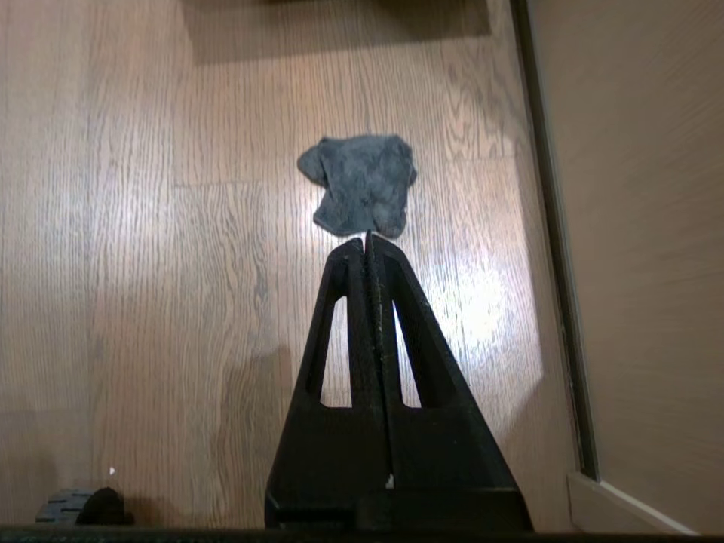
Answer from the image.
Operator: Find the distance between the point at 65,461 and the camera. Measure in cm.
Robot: It's 60.1 centimetres away.
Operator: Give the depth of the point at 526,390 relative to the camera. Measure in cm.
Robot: Depth: 63.0 centimetres.
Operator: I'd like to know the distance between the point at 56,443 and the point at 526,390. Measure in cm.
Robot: Roughly 61.5 centimetres.
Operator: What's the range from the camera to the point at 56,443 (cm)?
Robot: About 60.4 centimetres from the camera.
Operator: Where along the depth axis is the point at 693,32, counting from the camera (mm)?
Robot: About 380 millimetres from the camera.
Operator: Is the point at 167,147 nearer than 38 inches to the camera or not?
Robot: yes
